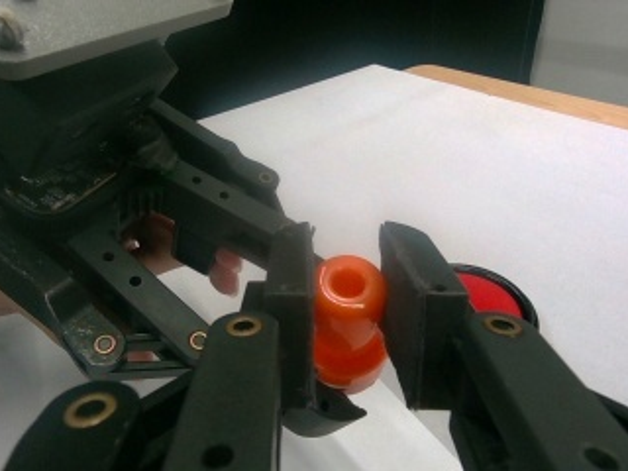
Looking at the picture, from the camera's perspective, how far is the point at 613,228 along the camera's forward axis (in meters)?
0.264

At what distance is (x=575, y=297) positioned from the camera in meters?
0.224

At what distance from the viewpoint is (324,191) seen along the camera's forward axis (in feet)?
1.122

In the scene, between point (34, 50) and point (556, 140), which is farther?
point (556, 140)

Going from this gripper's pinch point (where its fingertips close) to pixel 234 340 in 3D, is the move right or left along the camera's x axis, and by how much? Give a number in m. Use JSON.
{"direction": "left", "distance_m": 0.019}

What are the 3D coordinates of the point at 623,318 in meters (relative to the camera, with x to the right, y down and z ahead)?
(0.152, 0.041, 0.209)

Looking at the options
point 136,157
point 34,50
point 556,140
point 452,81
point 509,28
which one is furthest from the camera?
point 509,28

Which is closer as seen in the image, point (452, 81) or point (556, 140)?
point (556, 140)

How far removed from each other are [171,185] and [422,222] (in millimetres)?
199

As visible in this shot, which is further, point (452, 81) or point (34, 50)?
point (452, 81)

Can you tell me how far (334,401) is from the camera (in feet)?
0.324

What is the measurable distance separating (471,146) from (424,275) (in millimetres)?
331

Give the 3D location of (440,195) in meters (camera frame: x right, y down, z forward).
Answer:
(0.094, -0.030, 0.317)

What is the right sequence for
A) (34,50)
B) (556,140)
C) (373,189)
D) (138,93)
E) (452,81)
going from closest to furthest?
(34,50) < (138,93) < (373,189) < (556,140) < (452,81)

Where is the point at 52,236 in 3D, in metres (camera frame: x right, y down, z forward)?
(-0.070, 0.000, 0.113)

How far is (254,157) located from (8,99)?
1.047ft

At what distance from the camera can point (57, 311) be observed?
0.102 meters

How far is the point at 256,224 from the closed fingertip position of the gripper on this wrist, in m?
0.036

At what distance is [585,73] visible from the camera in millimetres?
1491

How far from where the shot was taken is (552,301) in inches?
8.81

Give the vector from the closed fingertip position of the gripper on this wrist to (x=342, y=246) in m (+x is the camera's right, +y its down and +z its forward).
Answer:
(0.011, 0.001, 0.170)

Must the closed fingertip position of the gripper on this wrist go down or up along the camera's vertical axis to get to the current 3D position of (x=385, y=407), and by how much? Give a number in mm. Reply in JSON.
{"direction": "down", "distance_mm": 69}

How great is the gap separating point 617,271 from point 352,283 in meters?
0.216

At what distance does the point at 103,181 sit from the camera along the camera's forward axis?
119mm

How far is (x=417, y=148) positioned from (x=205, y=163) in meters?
0.272

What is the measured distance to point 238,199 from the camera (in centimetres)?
13.9

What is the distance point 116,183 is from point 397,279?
87 mm
